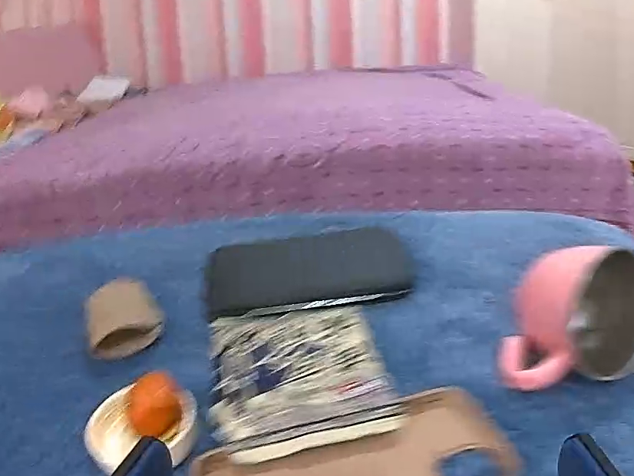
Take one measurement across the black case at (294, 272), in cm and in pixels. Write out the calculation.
Real size ≈ 15.9 cm
Endpoints: (204, 283), (413, 259)
Size in the image = √((413 − 204)² + (283 − 259)²) = 210 px
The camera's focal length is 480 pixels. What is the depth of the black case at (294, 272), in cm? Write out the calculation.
Distance = focal length × real size / size in the image = 480 × 15.9 / 210 = 36.3 cm
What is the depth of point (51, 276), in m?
0.377
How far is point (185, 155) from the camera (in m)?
0.924
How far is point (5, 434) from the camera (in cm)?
23.0
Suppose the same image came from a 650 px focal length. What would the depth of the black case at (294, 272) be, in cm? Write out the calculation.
Distance = focal length × real size / size in the image = 650 × 15.9 / 210 = 49.2 cm
